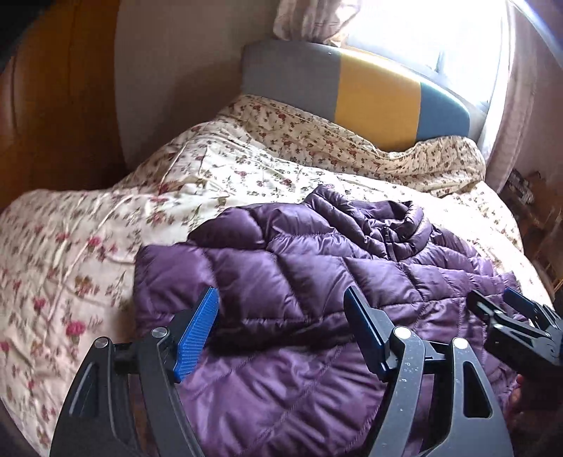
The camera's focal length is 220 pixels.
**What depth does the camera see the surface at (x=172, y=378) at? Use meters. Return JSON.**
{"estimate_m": 0.054}

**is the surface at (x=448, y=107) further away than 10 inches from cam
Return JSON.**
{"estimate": true}

